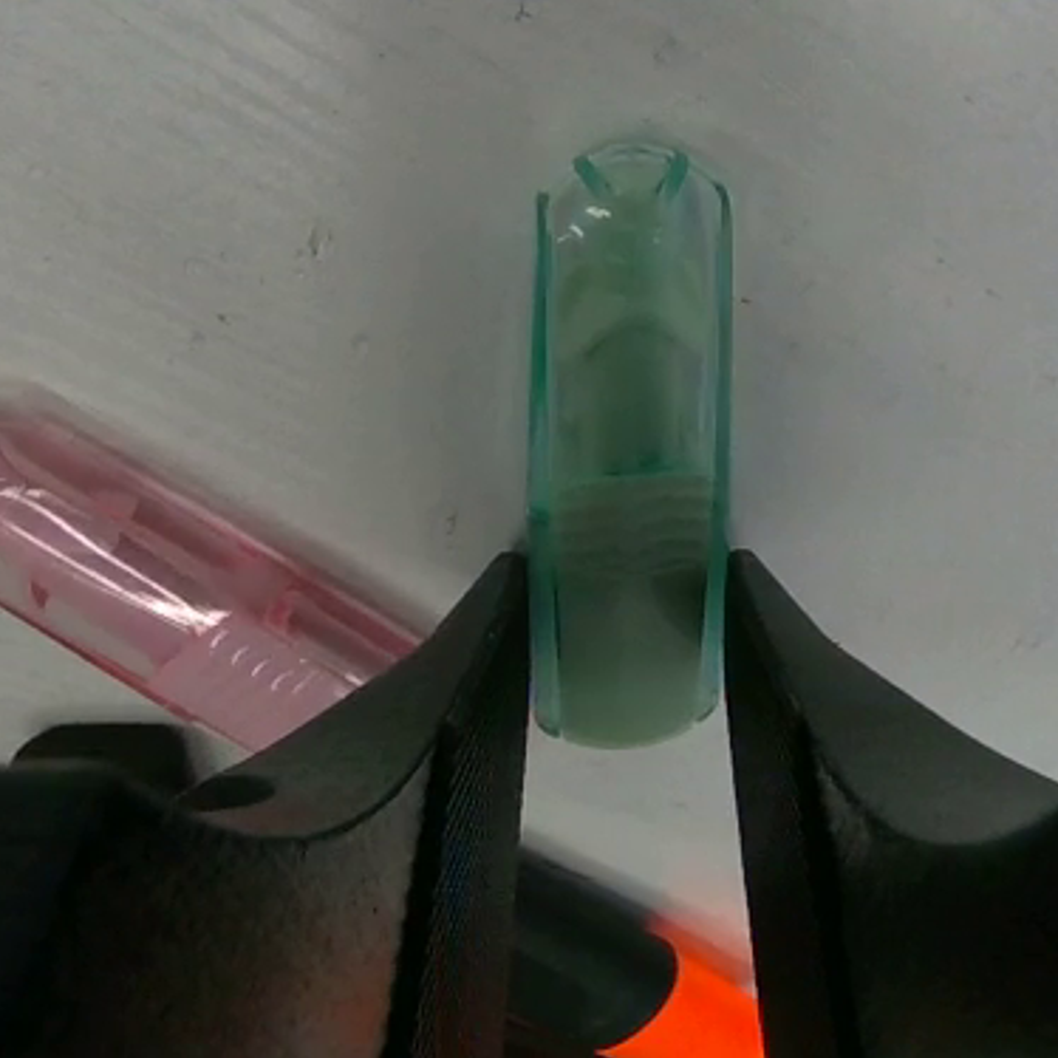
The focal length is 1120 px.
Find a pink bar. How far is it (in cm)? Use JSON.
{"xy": [137, 558], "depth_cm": 13.2}
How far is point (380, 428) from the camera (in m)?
0.14
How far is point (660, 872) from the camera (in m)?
0.20
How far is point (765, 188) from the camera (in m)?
0.12
